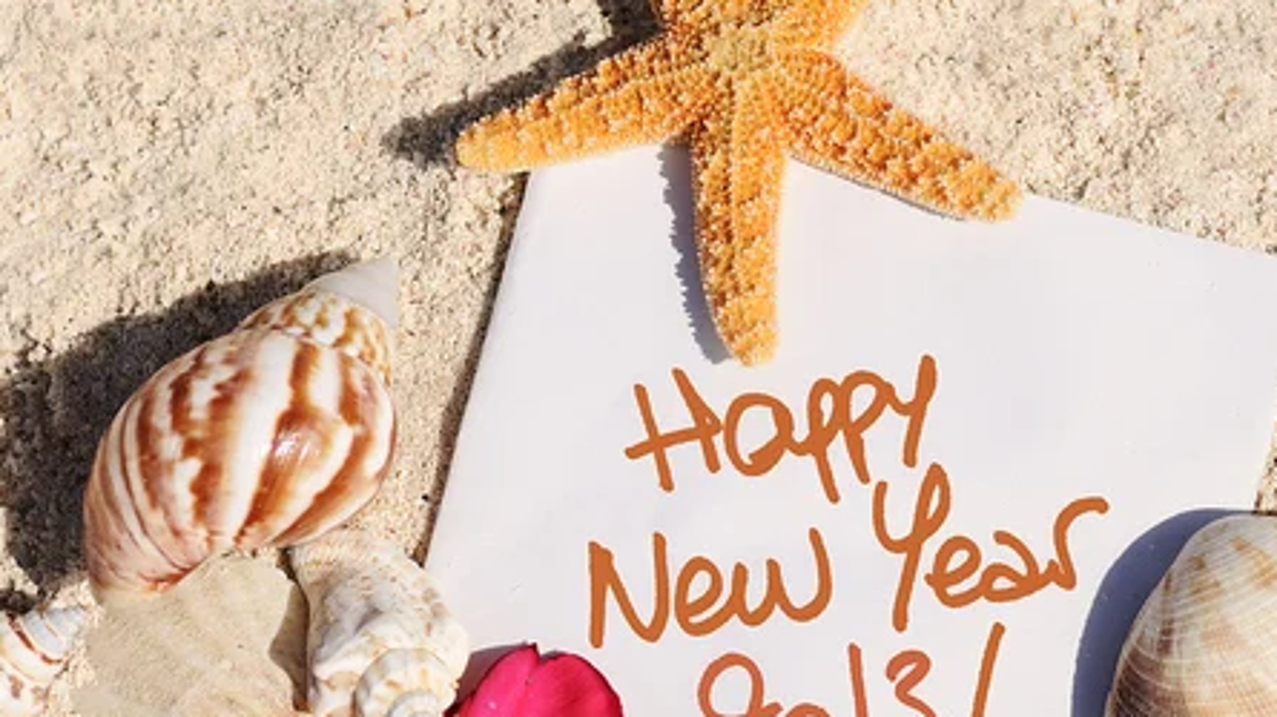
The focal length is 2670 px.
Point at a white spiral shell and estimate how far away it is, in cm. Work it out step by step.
Location: (248, 437)
Endpoints: (90, 569), (394, 291)
Span in pixels = sqrt((394 - 90)**2 + (569 - 291)**2) = 412 px
True span ~ 5.0 cm
Distance = focal length * true span / span in pixels = 2670 * 5.0 / 412 = 32.4 cm
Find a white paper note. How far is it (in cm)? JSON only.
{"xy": [879, 537], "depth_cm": 34.6}
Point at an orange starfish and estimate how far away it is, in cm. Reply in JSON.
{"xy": [744, 78], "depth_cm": 33.7}
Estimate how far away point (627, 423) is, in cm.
35.0
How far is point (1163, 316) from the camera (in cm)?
34.7
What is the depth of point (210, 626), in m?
0.339
